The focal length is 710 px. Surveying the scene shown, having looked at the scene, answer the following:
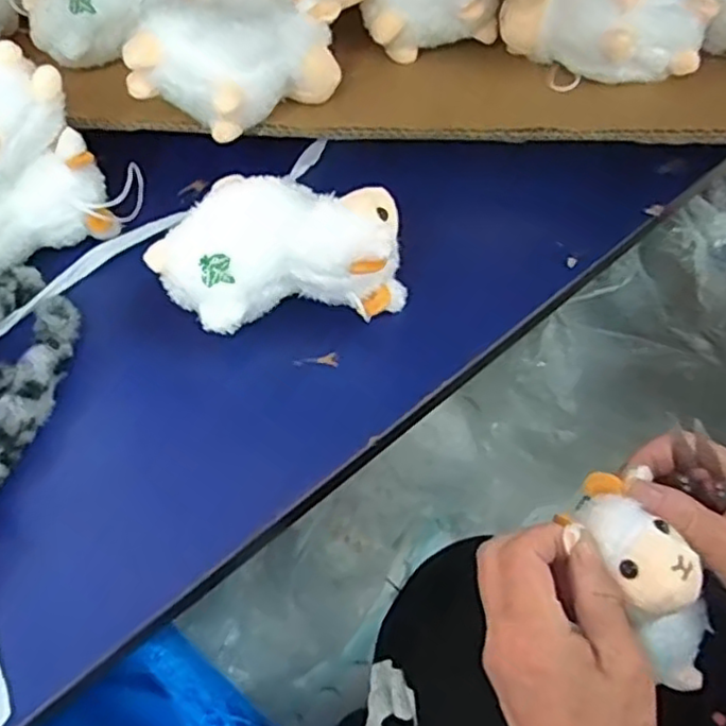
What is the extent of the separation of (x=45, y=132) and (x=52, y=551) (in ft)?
0.718

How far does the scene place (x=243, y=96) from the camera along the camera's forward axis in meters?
0.389

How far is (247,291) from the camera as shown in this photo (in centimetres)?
36.0

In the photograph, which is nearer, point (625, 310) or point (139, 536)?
point (139, 536)

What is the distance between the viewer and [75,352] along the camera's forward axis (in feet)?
1.254

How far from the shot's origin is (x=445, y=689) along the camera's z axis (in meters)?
0.469

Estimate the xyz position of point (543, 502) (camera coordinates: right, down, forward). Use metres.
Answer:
(0.197, 0.150, 0.822)

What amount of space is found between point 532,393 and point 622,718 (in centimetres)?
47.3

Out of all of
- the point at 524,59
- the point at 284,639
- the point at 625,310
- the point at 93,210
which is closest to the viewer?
the point at 93,210

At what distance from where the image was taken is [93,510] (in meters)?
0.366

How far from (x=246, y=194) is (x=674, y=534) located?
0.263 metres

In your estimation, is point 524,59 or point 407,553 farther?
point 407,553

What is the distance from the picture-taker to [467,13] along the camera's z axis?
1.402ft

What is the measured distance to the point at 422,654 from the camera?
47.4 cm

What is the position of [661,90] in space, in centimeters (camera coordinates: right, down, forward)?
(18.1, -16.7, 43.3)

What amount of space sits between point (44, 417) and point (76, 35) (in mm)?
258

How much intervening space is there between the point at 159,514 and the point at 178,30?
0.869 feet

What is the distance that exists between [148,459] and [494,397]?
0.463 metres

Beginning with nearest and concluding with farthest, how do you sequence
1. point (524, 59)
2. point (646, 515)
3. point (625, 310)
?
point (646, 515) → point (524, 59) → point (625, 310)

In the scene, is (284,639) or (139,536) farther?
(284,639)

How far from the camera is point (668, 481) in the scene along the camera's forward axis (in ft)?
1.247

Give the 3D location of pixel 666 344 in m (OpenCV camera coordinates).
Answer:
(0.337, -0.024, 0.826)

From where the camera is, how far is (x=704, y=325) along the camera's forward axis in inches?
31.71
